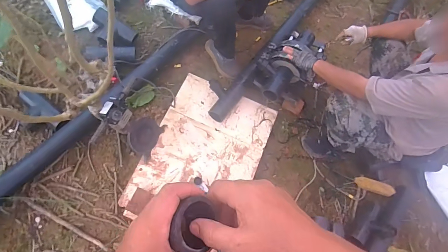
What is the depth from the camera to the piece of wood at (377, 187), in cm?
141.7
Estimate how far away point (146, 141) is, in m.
1.292
